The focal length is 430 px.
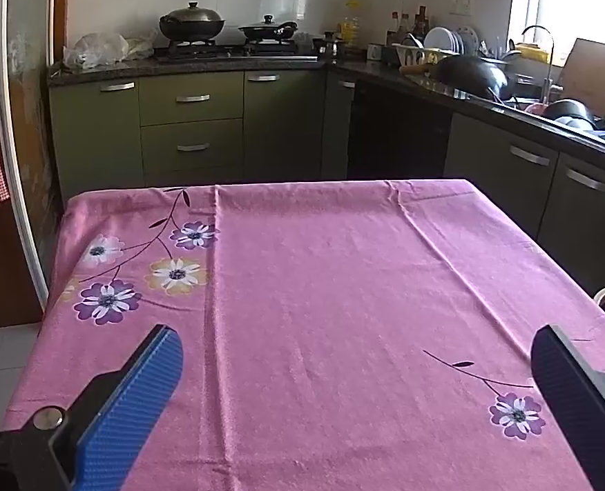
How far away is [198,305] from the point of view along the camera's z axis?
1.339ft

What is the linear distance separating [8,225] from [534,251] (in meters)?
1.40

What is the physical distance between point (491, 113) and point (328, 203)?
0.70 meters

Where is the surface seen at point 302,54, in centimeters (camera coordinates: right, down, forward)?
(-1.5, -93.0, 193.8)

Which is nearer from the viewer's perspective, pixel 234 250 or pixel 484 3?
pixel 234 250

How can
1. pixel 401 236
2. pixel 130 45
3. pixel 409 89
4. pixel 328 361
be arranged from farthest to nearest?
pixel 130 45 > pixel 409 89 > pixel 401 236 > pixel 328 361

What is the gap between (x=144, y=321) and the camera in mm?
382

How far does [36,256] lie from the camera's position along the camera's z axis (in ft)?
4.00

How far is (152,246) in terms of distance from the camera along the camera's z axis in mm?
497

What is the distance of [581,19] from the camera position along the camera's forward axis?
3.981 feet

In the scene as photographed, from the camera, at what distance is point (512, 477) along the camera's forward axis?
239mm

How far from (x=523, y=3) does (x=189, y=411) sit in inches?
74.85

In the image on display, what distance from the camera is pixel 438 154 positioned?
127.6 cm

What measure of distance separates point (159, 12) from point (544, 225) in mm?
2007

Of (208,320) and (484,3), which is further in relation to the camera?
(484,3)

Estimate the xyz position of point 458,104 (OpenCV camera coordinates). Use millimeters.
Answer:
(454, -416, 1144)

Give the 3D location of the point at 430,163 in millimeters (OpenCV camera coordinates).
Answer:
(413, -266, 1315)

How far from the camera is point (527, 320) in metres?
0.39

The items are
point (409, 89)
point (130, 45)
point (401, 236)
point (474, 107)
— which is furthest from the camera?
point (130, 45)

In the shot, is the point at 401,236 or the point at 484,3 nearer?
the point at 401,236

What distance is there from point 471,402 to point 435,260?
0.718 feet

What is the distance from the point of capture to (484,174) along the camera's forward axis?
1.11 meters
